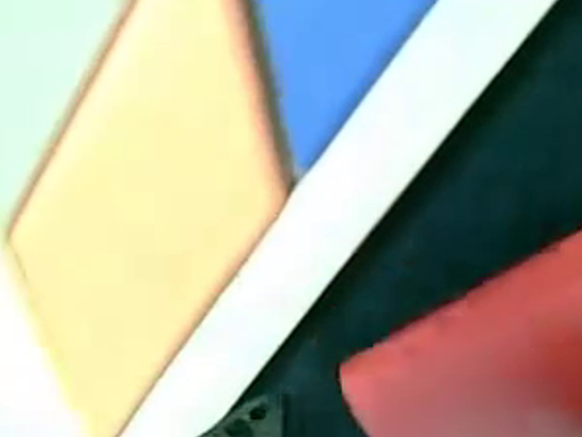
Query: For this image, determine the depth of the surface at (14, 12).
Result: Looks like 10.5 cm.
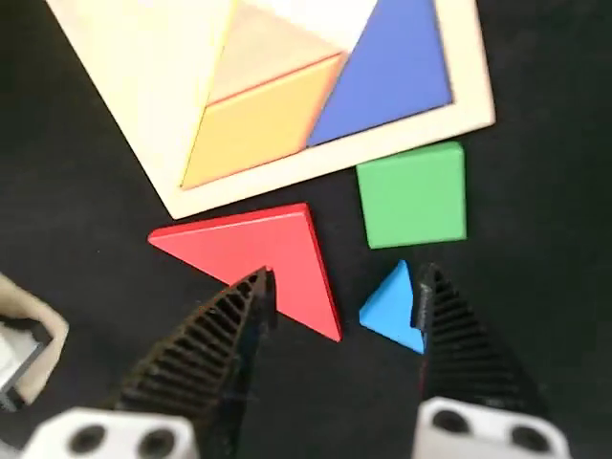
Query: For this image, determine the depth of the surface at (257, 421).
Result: Looks like 24.4 cm.
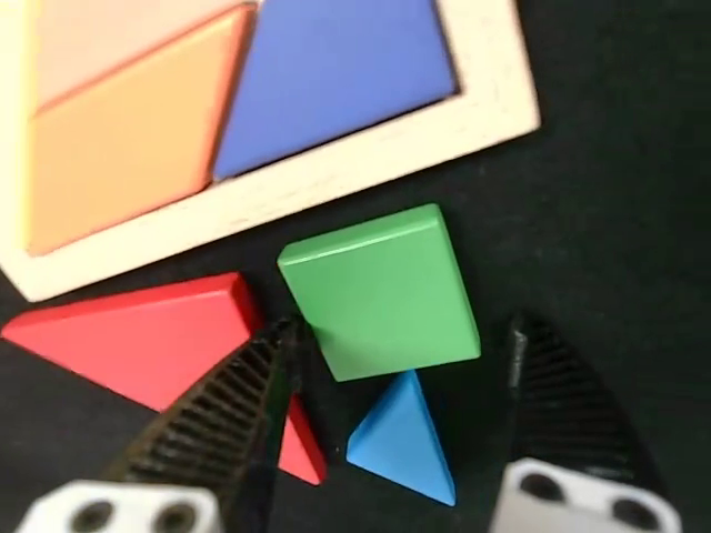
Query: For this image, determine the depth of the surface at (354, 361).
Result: Looks like 12.3 cm.
